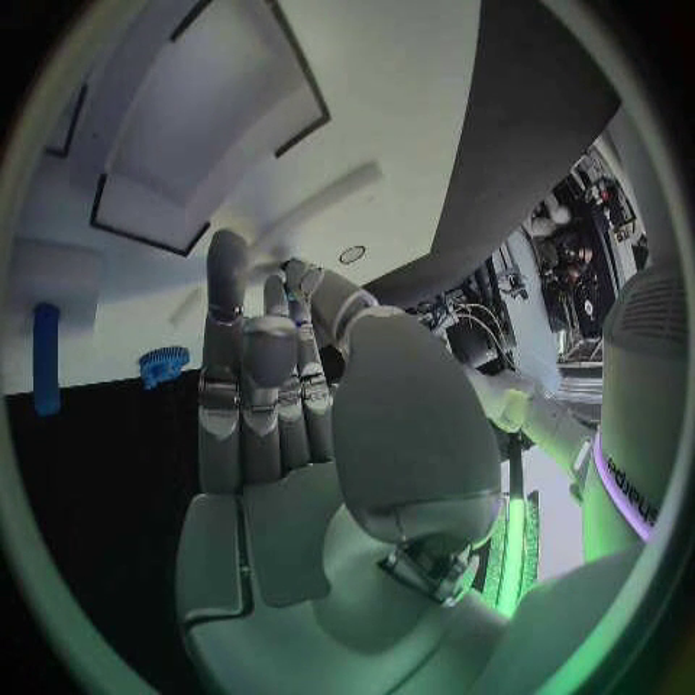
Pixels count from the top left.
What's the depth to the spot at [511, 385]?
It's about 367 millimeters away.
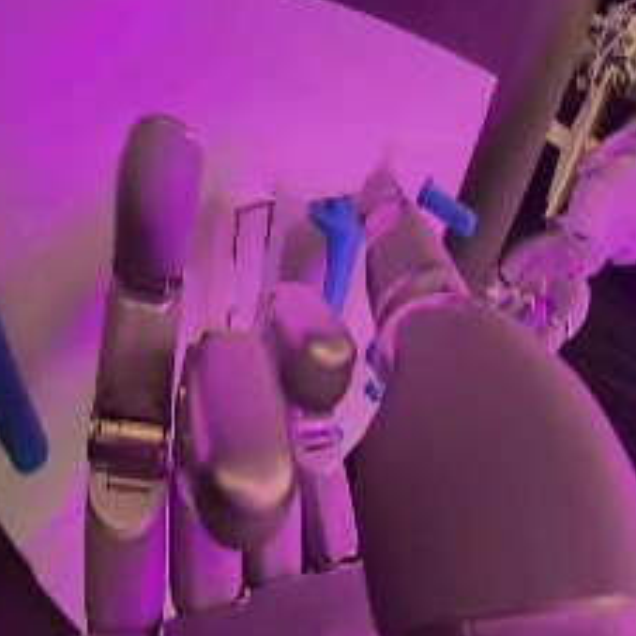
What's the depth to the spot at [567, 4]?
It's about 366 millimeters away.
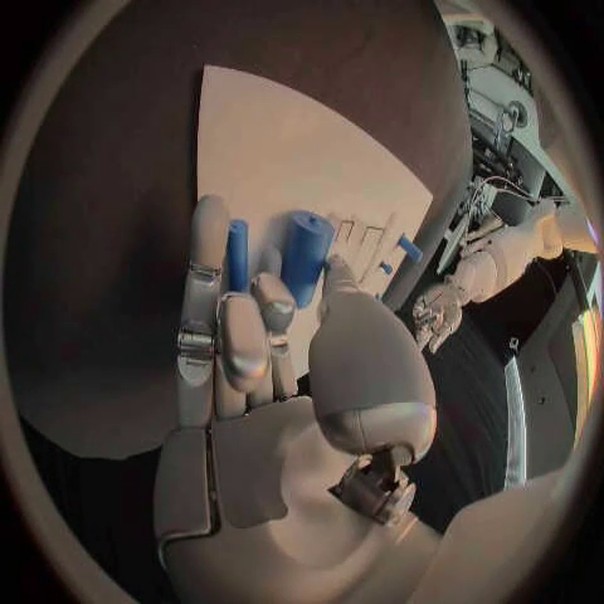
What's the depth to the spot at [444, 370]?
It's about 1033 millimeters away.
